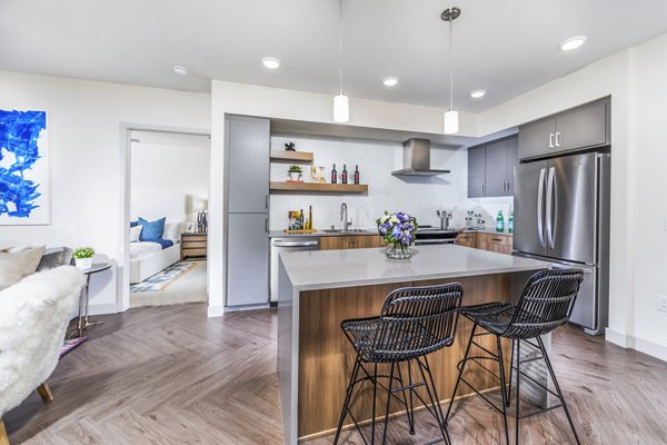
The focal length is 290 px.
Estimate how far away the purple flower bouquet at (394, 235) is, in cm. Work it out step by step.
Edge pixels: (396, 212), (396, 258)
True span ≈ 31.4 cm
Span in the image = 258 - 212 = 46 px
Distance from the camera = focal length × true span / span in the image = 290 × 31.4 / 46 = 198.0 cm
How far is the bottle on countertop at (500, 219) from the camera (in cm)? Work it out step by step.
Edge pixels: (500, 209), (500, 232)
True span ≈ 33.9 cm
Span in the image = 232 - 209 = 23 px
Distance from the camera = focal length × true span / span in the image = 290 × 33.9 / 23 = 427.4 cm
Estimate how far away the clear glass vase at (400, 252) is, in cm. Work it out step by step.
Edge pixels: (385, 250), (412, 253)
True span ≈ 18.3 cm
Span in the image = √((412 - 385)² + (253 - 250)²) = 27 px
Distance from the camera = focal length × true span / span in the image = 290 × 18.3 / 27 = 196.6 cm
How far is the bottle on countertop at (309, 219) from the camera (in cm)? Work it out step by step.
Edge pixels: (309, 205), (309, 230)
True span ≈ 35.8 cm
Span in the image = 230 - 205 = 25 px
Distance from the camera = focal length × true span / span in the image = 290 × 35.8 / 25 = 415.3 cm
